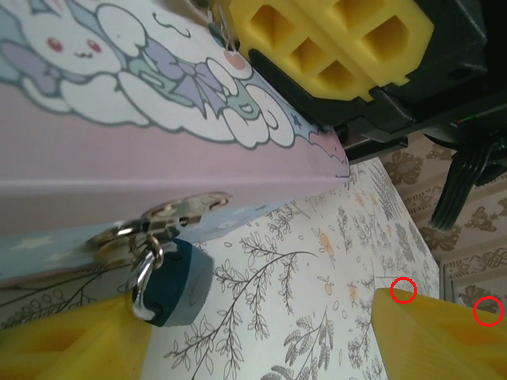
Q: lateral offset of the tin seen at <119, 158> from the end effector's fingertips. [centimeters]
My estimate is 2.2 centimetres left.
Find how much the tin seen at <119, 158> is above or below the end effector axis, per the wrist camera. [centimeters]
Looks like 5.6 centimetres up.
